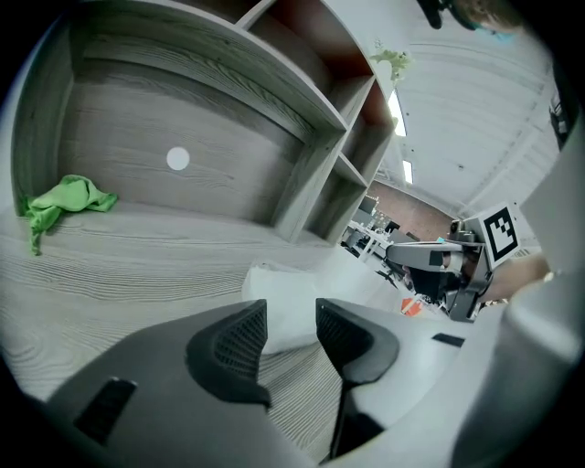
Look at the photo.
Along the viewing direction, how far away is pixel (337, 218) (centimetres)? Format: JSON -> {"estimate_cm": 56.1}
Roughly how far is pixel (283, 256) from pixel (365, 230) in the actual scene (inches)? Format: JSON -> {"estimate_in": 92.8}
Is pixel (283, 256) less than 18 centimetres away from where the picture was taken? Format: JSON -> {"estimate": false}
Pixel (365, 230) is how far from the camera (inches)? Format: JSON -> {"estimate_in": 89.1}
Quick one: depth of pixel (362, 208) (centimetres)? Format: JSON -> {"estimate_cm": 241.1}
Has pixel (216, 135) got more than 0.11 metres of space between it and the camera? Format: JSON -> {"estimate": true}
